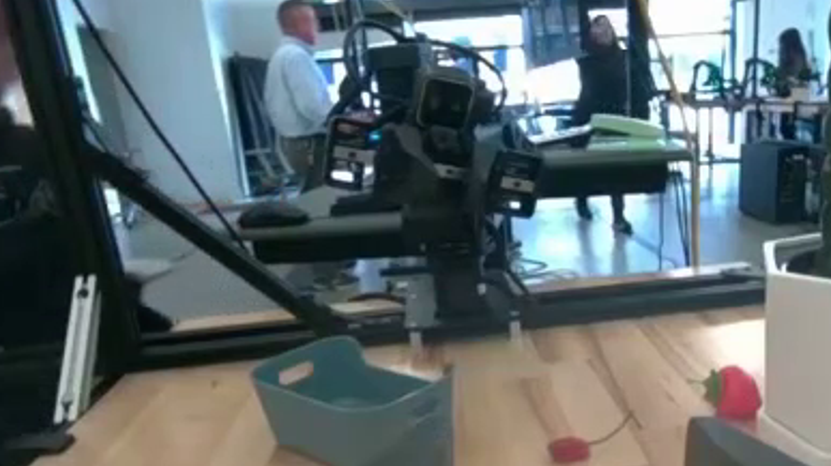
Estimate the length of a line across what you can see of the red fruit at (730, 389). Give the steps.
Real size: about 4.4 cm
Edges: (721, 370), (746, 420)
Apparent size = sqrt((746 - 721)^2 + (420 - 370)^2) = 56 px
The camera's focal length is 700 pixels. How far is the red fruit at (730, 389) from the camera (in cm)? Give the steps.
Distance = focal length * real size / apparent size = 700 * 4.4 / 56 = 55.0 cm
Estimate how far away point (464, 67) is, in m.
0.622
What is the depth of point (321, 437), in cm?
52.2
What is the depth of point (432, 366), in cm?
68.7
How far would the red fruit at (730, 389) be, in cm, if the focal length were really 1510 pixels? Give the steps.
Distance = focal length * real size / apparent size = 1510 * 4.4 / 56 = 118.6 cm
